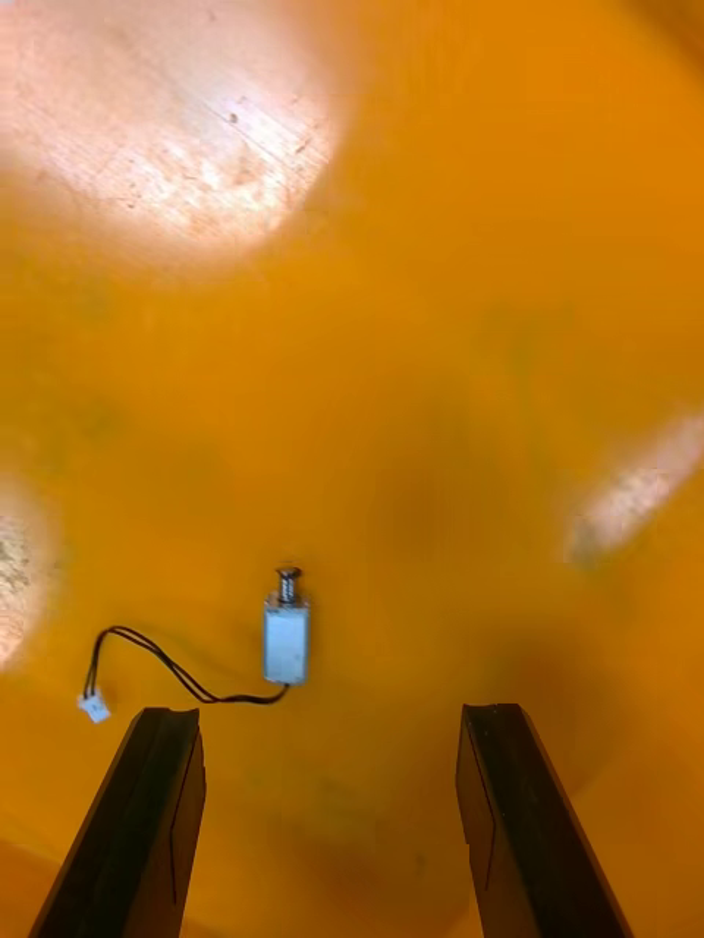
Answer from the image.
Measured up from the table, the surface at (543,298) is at 0 mm.
